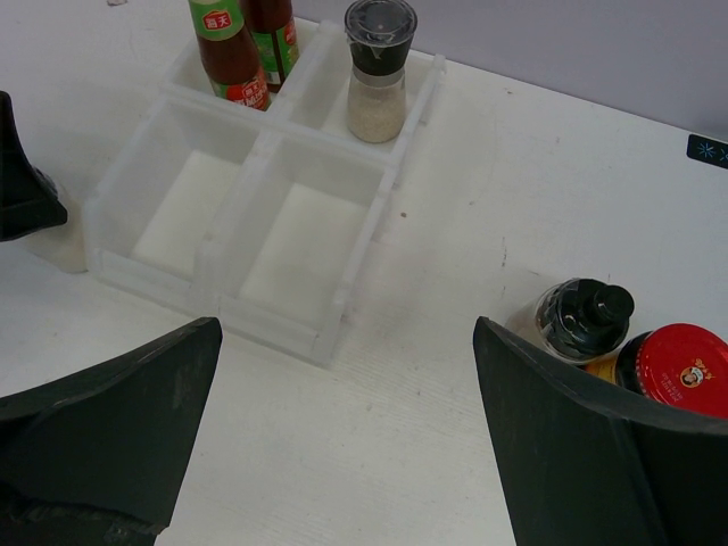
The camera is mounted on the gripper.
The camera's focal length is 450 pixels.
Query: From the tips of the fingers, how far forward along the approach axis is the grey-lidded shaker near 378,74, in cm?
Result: 32.0 cm
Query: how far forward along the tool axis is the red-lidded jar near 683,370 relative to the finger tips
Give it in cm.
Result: 5.3 cm
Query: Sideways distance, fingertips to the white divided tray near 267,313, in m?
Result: left 0.078 m
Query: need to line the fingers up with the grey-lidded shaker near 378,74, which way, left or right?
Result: right
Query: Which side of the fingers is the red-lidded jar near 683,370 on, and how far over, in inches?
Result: right 8.3 in
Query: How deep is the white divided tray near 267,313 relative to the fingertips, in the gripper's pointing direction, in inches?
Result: 5.5 in
